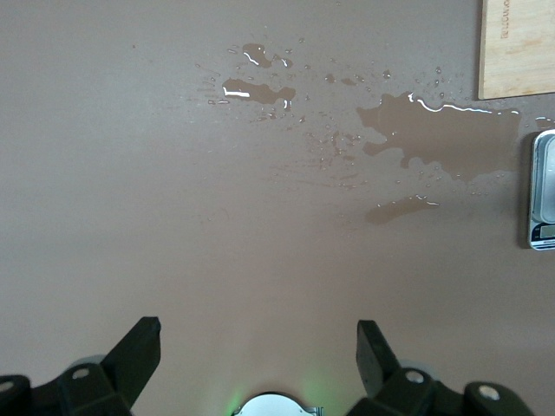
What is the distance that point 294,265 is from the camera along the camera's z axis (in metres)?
0.627

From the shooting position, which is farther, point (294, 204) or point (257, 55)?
point (294, 204)

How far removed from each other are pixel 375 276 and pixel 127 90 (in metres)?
0.545

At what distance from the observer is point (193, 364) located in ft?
2.274

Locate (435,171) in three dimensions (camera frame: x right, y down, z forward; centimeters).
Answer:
(26.5, -6.9, 57.0)

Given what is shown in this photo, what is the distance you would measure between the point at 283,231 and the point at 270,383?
0.333m

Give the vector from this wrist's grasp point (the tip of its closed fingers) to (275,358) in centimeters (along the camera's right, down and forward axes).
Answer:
(0.0, 23.6, 51.6)

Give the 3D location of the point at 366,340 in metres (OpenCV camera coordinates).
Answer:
(0.034, 0.051, 0.134)

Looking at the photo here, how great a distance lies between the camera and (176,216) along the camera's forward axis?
0.612m

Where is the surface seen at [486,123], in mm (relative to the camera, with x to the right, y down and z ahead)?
(338, -145, 545)

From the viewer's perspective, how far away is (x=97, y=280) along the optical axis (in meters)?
0.653

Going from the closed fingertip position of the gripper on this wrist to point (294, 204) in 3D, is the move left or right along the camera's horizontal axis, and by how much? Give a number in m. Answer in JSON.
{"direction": "right", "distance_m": 0.035}

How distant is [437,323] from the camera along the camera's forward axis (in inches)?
25.30

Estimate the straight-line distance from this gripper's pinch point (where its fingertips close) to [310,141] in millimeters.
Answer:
446

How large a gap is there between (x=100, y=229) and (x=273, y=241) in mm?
326

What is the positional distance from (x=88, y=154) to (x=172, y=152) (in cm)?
15.2

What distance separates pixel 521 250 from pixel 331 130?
40.6 centimetres

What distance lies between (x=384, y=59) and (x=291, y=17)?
159 millimetres

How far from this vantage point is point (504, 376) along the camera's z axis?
665mm

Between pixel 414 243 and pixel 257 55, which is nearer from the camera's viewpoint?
pixel 257 55

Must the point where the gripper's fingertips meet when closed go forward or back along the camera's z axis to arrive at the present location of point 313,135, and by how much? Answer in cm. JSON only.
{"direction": "forward", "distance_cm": 40.0}

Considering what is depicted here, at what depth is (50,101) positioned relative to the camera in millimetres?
569

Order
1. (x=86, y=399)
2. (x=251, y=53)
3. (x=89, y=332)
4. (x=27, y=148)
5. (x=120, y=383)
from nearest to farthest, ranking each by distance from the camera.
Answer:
1. (x=86, y=399)
2. (x=120, y=383)
3. (x=251, y=53)
4. (x=27, y=148)
5. (x=89, y=332)

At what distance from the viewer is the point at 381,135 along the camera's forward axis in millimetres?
559

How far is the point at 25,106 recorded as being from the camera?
0.572 metres

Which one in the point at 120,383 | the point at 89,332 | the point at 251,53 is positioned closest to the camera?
the point at 120,383
